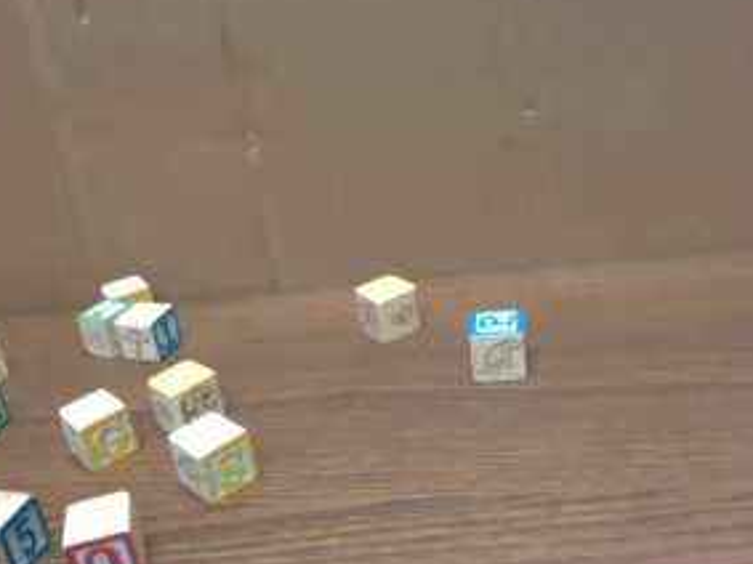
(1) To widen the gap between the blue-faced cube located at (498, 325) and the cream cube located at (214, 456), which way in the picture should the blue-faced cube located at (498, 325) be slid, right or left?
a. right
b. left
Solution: a
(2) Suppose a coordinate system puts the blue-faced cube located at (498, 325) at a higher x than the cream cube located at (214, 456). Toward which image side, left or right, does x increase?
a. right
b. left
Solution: a
